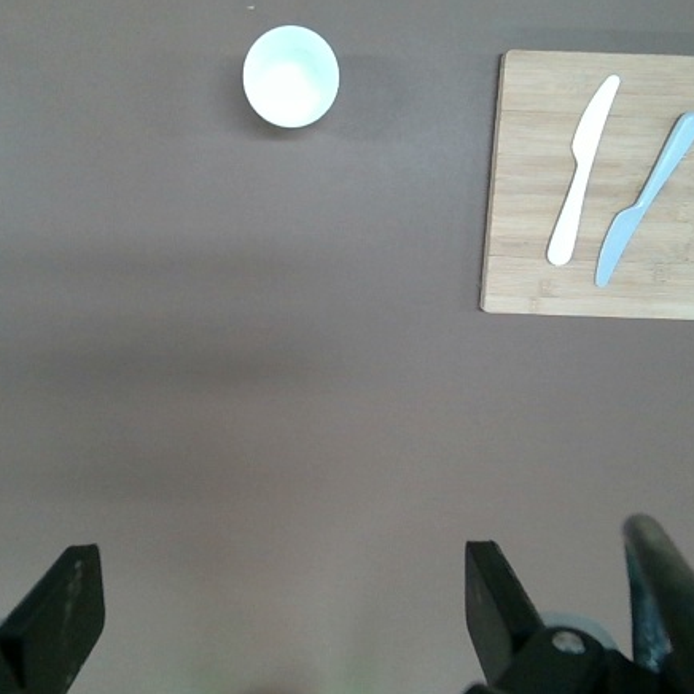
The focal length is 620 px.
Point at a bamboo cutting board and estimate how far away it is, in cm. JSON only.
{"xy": [686, 268], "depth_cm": 58.3}
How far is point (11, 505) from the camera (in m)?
0.656
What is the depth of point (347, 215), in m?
0.588
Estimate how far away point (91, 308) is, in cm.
60.9
